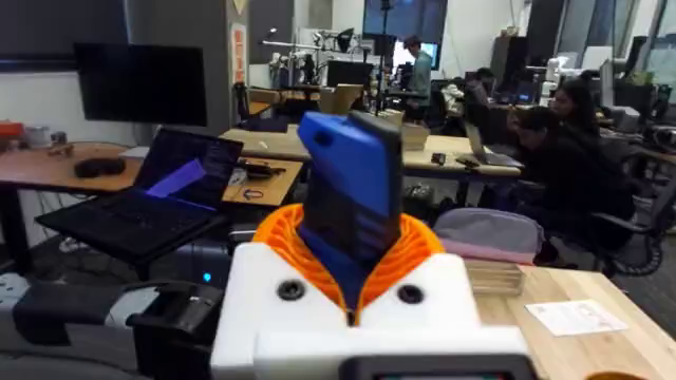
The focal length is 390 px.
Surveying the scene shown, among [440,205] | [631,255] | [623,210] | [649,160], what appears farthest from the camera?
[649,160]

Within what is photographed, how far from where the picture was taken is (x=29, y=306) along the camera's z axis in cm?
34.0

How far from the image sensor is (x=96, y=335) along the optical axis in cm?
33.6

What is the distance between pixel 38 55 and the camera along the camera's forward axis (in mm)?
1902

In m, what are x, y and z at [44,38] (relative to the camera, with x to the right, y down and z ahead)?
(-1.500, -0.737, 1.942)

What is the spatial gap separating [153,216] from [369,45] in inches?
203.46

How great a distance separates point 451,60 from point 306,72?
3077 mm

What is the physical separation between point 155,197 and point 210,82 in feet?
6.822

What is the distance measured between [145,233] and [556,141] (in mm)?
2024

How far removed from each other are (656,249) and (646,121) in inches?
91.18

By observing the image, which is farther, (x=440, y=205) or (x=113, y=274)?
(x=440, y=205)

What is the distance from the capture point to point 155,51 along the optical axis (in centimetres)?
163.1

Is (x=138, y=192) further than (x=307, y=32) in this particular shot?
No

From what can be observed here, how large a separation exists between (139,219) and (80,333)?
2.019 ft

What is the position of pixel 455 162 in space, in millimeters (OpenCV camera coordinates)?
(622, -123, 2124)

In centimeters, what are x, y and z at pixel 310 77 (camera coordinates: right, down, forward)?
(-31.6, -103.6, 373.7)

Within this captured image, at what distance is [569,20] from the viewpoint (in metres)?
5.404

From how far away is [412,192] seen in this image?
2633mm

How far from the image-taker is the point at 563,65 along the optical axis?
478.5 cm

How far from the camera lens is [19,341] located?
349 millimetres

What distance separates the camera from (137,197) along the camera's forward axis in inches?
39.78

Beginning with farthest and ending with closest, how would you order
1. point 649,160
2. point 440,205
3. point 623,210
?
point 649,160 → point 440,205 → point 623,210

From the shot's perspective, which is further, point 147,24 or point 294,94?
point 294,94
